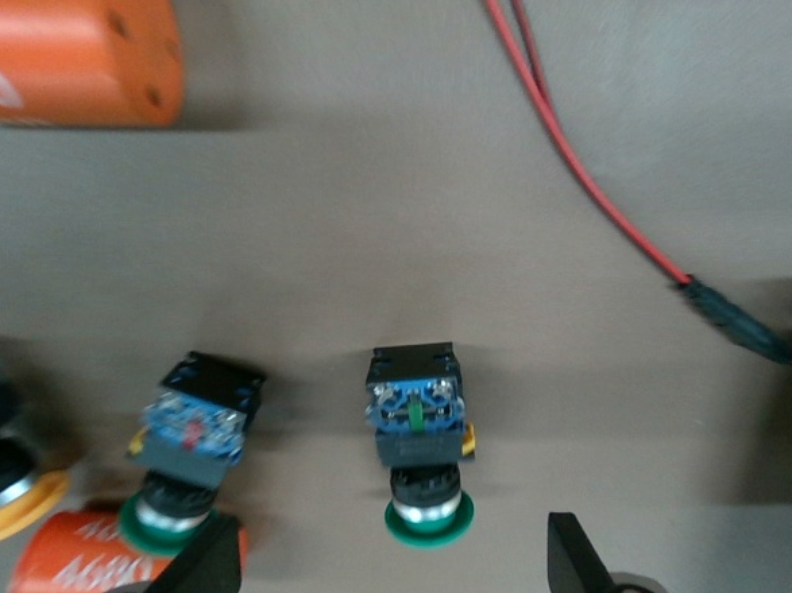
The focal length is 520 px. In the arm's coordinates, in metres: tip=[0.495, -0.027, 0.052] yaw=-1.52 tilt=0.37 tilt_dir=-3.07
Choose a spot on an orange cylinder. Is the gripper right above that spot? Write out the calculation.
Orange cylinder: at (76, 61)
Spot straight below the gripper: (400, 447)
Error right in the picture ~ -0.075 m
Error up in the picture ~ 0.133 m
Picture right, in the arm's axes = (cos(yaw), sin(yaw)) = (cos(-1.52), sin(-1.52)) = (0.051, -0.999)
Picture up, in the arm's axes = (-sin(yaw), cos(yaw)) = (0.999, 0.051)
Move = error right * picture right + error up * picture up = -0.075 * (0.051, -0.999) + 0.133 * (0.999, 0.051) = (0.129, 0.082) m
Goal = tip + move = (0.495, -0.027) + (0.129, 0.082) = (0.624, 0.055) m
Distance to move = sqrt(0.129**2 + 0.082**2) = 0.153 m
Lined up (within 0.02 m)? 0.153 >= 0.02, so no
